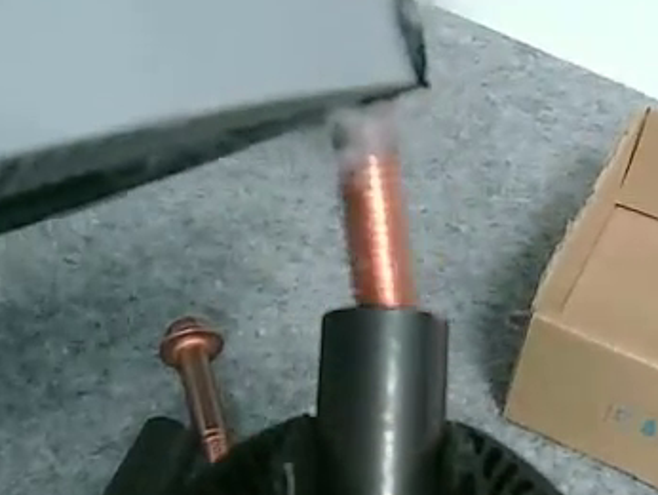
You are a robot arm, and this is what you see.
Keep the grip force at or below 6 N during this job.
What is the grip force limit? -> The grip force limit is 6 N.
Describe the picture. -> A dark cylinder with a copper-colored threaded rod sticking out of it is held above a speckled grey surface, with another copper-colored bolt, a cardboard box and a pale panel-like object nearby.
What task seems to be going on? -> A copper-colored threaded bolt and a black sleeve seem to be being put together or taken apart.
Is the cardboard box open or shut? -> Open
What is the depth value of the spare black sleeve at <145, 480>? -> 24.9 cm
